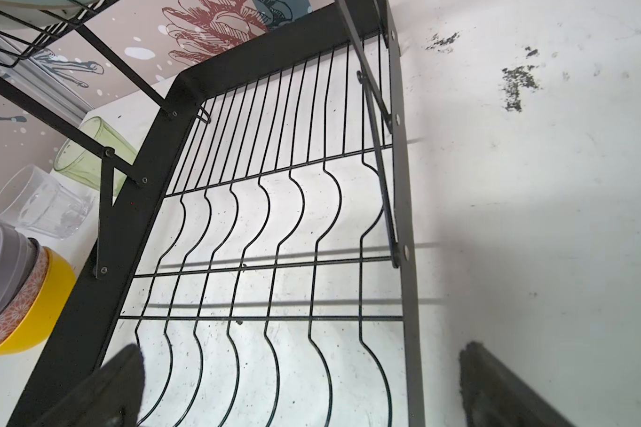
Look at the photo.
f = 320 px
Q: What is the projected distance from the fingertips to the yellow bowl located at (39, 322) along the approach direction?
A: 17.6 cm
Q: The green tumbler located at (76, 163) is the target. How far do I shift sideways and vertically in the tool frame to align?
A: left by 27.2 cm / down by 7.2 cm
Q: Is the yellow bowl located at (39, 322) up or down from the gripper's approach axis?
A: down
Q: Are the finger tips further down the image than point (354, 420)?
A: no
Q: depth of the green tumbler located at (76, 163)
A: 38.6 cm
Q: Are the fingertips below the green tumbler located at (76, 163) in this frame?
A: yes
